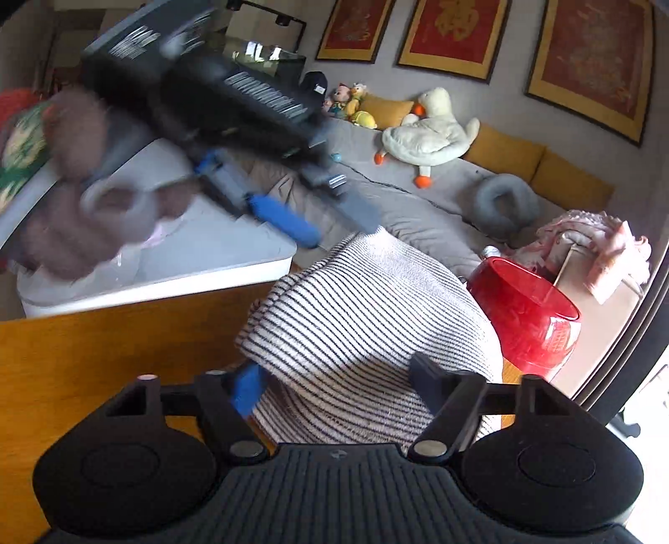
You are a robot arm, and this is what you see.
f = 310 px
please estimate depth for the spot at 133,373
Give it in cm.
Approximately 16.5 cm
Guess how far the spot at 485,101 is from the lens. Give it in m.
Approximately 1.386 m
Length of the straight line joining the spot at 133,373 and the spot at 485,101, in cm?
Approximately 188.9 cm
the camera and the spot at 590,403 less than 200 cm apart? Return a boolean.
True
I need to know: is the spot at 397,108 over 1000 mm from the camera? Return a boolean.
True
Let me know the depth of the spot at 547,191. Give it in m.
Approximately 1.201 m
